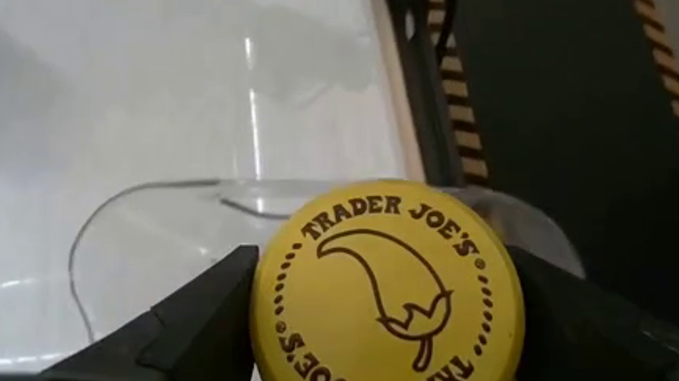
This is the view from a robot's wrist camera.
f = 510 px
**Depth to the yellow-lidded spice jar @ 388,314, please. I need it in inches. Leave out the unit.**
3.3

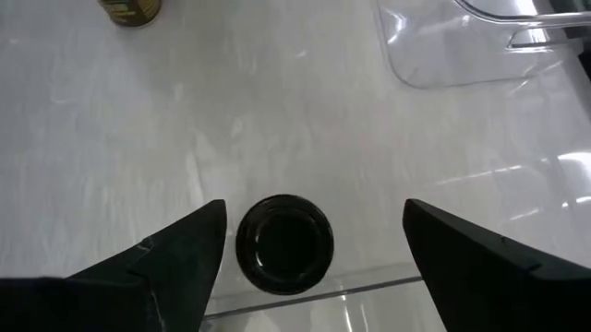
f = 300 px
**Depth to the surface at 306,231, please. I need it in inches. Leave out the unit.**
5.4

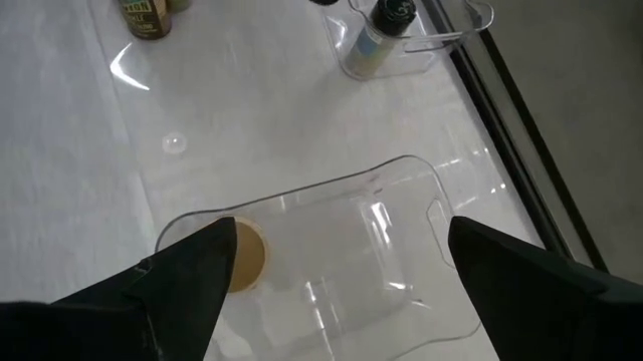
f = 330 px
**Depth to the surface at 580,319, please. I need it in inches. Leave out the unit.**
2.4

